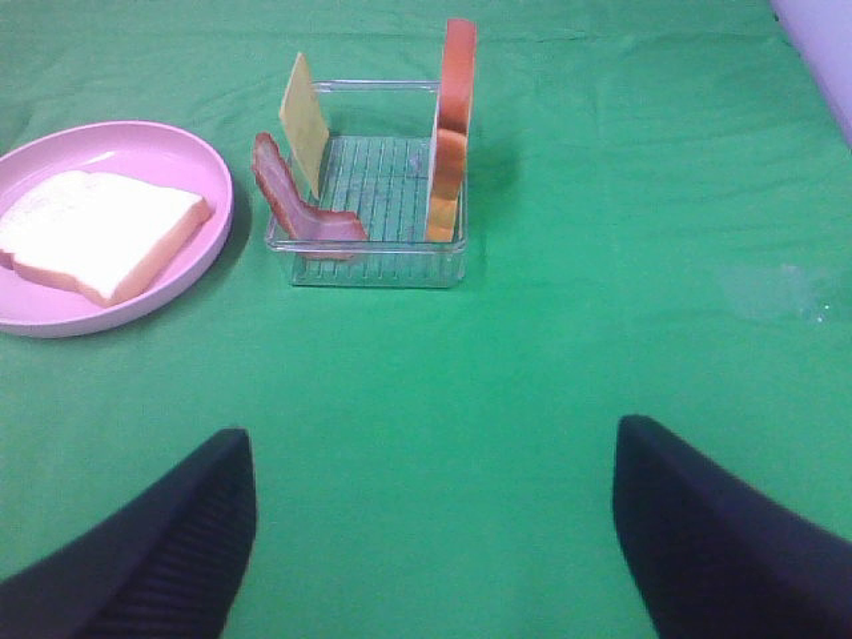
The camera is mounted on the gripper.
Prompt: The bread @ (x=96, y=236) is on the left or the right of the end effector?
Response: Left

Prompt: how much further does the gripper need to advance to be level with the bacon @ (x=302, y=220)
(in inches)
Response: About 14.9 in

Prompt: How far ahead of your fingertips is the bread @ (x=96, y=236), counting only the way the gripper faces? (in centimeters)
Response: About 35.8 cm

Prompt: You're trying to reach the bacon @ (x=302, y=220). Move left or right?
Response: Left

